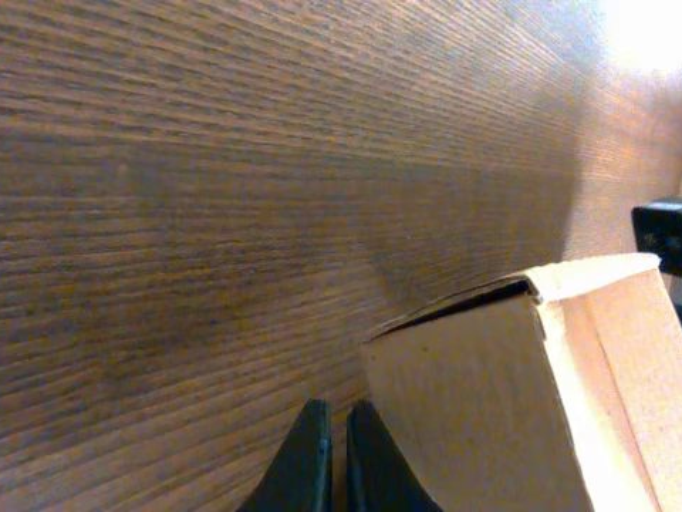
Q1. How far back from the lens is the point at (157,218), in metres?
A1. approximately 0.096 metres

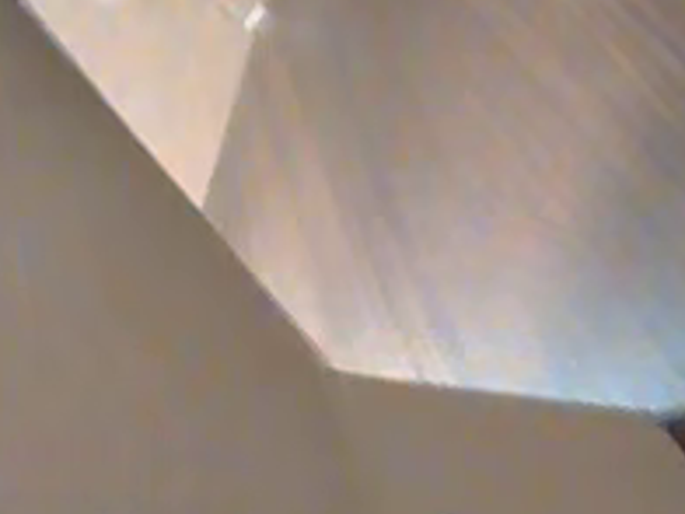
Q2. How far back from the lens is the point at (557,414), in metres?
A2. approximately 0.285 metres

